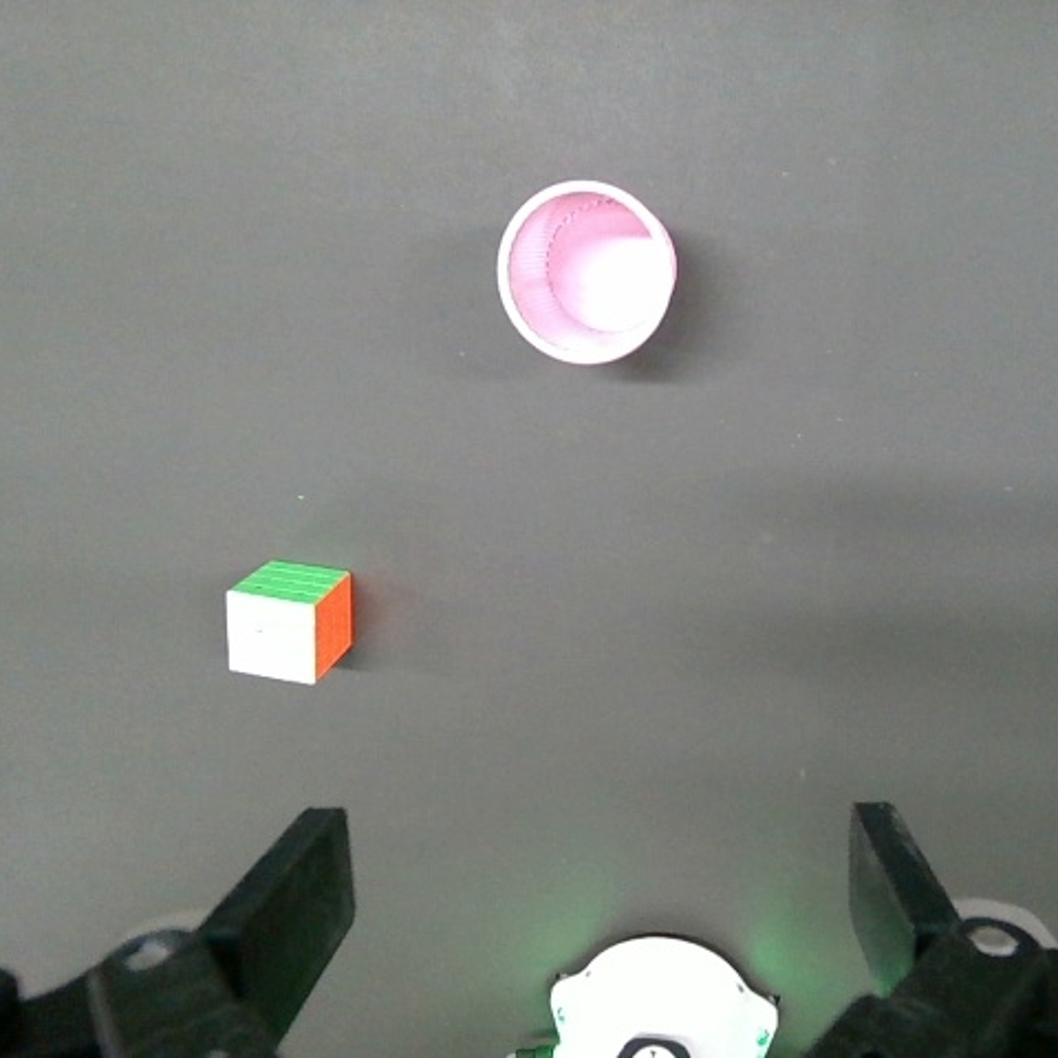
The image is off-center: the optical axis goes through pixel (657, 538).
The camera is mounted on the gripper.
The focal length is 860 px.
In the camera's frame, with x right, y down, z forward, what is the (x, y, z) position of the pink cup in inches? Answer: [-1.7, -6.8, 20.3]
